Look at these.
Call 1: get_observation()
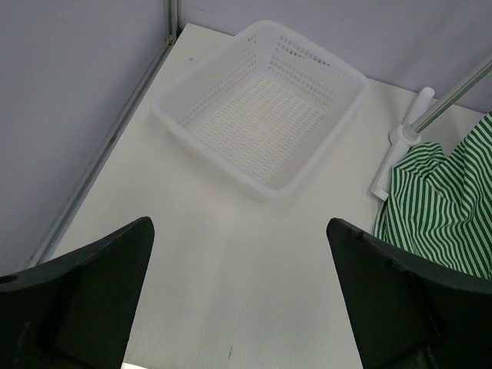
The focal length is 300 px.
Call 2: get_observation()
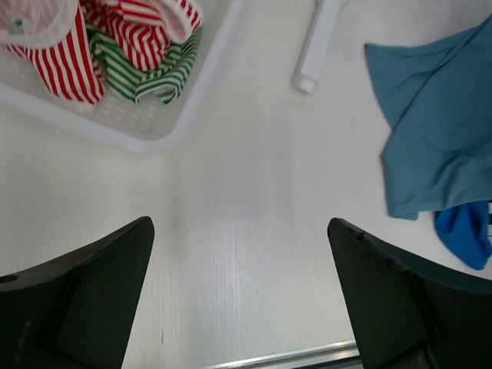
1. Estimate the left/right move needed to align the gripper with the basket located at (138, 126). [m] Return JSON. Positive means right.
{"right_m": -0.133}
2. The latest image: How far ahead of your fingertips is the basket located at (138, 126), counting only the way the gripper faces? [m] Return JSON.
{"answer_m": 0.212}
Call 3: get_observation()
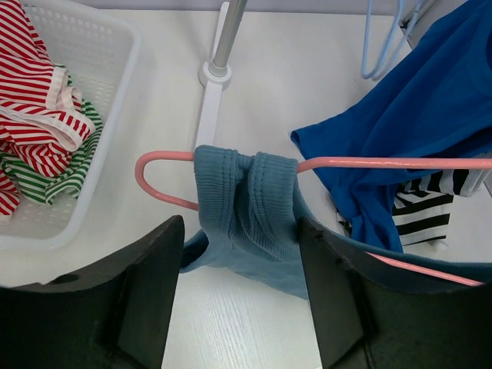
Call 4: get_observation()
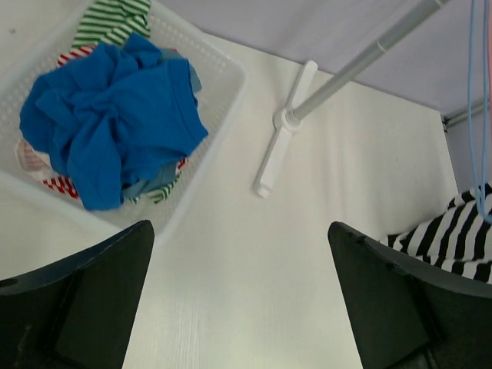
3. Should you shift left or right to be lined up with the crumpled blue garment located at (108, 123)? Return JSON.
{"answer": "left"}
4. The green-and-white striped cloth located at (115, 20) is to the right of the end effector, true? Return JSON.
{"answer": false}
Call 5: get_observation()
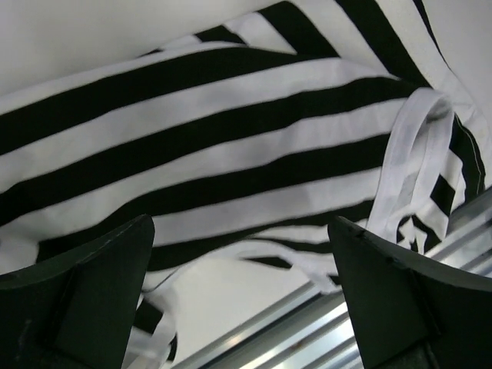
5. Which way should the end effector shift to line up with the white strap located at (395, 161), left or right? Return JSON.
{"answer": "right"}
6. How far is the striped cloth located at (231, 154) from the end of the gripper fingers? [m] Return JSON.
{"answer_m": 0.056}
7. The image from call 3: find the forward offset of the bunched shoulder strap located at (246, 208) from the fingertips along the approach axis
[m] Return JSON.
{"answer_m": 0.007}
